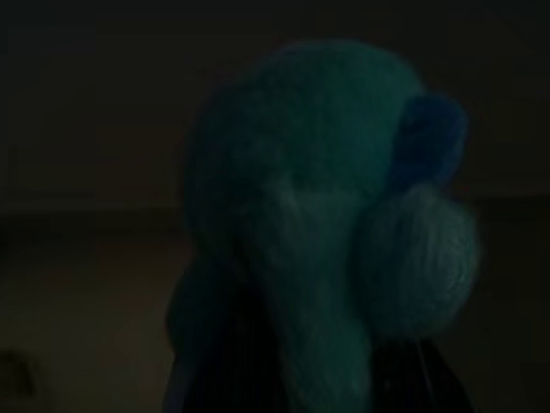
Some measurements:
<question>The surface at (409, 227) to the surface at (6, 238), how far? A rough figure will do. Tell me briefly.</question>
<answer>distance from the surface at (409, 227) to the surface at (6, 238) is roughly 85 centimetres</answer>
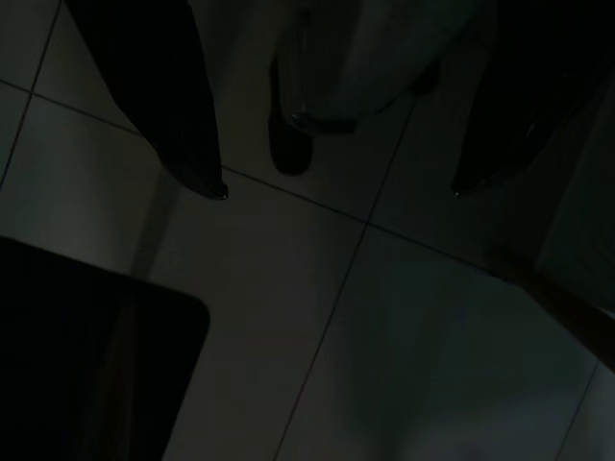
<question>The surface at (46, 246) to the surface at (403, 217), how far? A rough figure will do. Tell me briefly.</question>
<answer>distance from the surface at (46, 246) to the surface at (403, 217) is roughly 61 centimetres</answer>
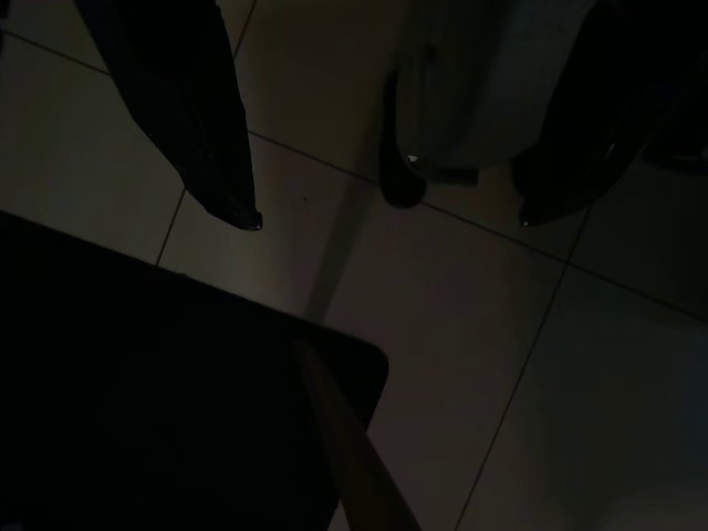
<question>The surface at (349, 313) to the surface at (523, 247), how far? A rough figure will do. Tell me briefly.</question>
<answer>distance from the surface at (349, 313) to the surface at (523, 247) is roughly 28 centimetres</answer>
